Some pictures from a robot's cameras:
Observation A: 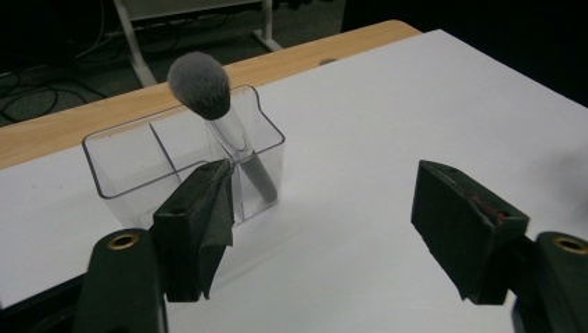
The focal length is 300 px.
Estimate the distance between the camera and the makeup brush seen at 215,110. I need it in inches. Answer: 6.8 in
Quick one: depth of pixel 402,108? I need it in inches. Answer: 16.2 in
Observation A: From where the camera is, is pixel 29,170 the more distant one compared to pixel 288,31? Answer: no
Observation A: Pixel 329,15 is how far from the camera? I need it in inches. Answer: 84.2 in
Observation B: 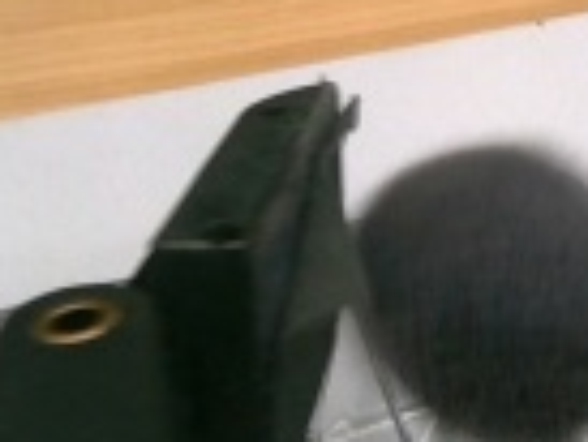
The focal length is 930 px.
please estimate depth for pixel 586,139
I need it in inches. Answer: 11.9 in
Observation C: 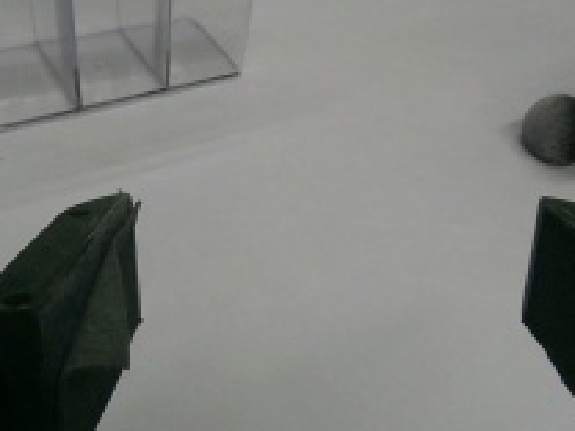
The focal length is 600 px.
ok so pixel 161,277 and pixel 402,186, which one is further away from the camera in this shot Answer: pixel 402,186
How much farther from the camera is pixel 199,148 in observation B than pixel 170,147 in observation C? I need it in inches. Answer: 1.7 in
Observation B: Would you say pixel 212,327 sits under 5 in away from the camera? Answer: yes
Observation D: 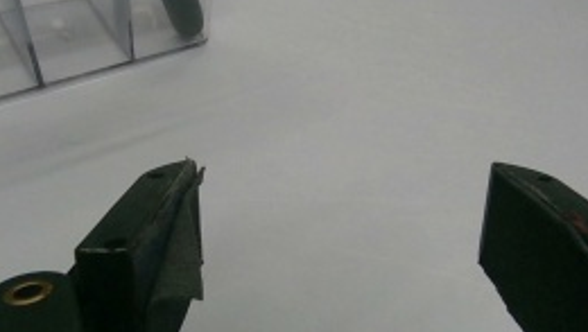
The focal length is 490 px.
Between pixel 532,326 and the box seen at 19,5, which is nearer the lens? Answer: pixel 532,326
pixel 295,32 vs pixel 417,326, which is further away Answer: pixel 295,32
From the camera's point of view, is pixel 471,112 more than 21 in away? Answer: no
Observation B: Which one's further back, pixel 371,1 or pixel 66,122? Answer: pixel 371,1
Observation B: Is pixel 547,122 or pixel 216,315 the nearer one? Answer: pixel 216,315
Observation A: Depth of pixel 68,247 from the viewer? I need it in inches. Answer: 9.9 in
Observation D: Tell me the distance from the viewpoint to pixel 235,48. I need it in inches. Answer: 10.0 in
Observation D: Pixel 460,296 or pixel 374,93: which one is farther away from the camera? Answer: pixel 374,93
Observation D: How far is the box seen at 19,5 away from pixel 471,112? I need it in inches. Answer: 8.4 in
